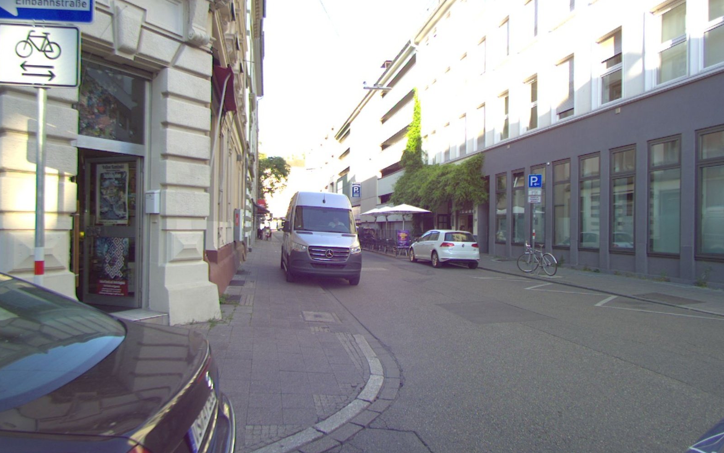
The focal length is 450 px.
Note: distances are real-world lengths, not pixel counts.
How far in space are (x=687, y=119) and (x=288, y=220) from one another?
10.9 m

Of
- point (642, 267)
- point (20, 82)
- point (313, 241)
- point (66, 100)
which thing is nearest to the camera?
point (20, 82)

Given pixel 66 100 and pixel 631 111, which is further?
pixel 631 111

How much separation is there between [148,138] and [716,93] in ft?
42.4

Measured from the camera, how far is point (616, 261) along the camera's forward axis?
14671 millimetres

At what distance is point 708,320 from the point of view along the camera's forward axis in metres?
7.64

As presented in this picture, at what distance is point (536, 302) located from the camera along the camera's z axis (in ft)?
29.5

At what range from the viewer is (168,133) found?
19.9ft

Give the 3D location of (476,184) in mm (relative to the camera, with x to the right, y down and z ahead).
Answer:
(5699, -2036, 22930)

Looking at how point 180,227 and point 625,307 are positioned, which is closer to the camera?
point 180,227

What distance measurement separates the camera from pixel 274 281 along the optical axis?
11.4 m

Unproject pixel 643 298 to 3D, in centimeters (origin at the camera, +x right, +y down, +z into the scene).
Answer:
(605, 149, 1002)

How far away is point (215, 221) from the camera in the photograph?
946 cm

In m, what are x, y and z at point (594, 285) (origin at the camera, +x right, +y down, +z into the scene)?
(6.04, 1.48, 12.11)

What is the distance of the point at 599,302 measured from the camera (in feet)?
30.0

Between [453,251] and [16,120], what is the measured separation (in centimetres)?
1446

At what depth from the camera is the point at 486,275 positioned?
1425cm

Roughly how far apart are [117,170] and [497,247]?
17.4m

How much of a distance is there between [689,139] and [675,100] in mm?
1149

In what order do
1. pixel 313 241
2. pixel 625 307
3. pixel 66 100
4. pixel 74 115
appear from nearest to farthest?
pixel 66 100, pixel 74 115, pixel 625 307, pixel 313 241

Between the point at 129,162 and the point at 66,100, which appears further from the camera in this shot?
the point at 129,162

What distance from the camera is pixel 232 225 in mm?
14424

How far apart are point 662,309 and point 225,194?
987cm
